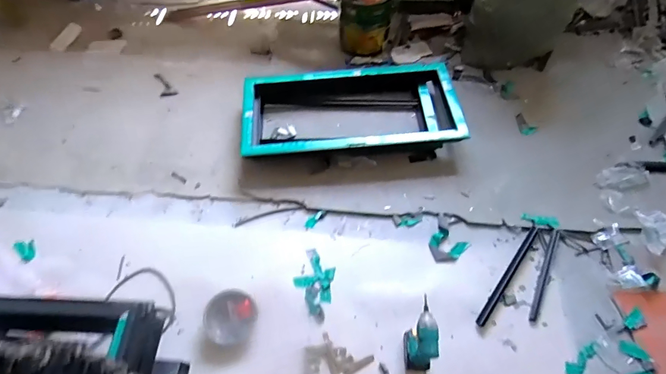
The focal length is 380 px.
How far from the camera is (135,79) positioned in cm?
208.9

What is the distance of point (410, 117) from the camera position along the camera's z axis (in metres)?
1.918

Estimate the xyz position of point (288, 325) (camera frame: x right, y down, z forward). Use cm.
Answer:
(-16.0, 49.3, 135.5)

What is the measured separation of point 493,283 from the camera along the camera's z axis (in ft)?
4.783

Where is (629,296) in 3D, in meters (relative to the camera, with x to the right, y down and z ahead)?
(1.076, 0.398, 1.379)

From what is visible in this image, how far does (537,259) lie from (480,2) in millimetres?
1199

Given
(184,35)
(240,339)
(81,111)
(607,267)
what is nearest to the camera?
(240,339)

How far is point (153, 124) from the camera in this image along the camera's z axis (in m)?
1.896

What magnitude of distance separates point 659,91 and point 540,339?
5.067 ft

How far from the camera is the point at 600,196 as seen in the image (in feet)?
5.358

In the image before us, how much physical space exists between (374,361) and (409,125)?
1113 mm

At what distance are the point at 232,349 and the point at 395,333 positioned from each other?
0.576m

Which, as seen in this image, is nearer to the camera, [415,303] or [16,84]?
[415,303]

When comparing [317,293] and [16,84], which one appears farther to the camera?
[16,84]

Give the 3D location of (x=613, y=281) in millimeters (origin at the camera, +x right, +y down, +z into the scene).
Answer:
(1064, 358, 1443)

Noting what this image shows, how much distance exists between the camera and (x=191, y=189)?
5.457ft

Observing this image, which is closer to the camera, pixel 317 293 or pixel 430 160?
pixel 317 293

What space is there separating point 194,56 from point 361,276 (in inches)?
61.73

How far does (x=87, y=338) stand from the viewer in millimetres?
1294

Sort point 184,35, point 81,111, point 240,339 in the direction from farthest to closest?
1. point 184,35
2. point 81,111
3. point 240,339

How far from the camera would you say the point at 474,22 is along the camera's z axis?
196.4 cm

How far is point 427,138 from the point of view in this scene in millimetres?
1747

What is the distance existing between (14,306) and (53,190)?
717 mm
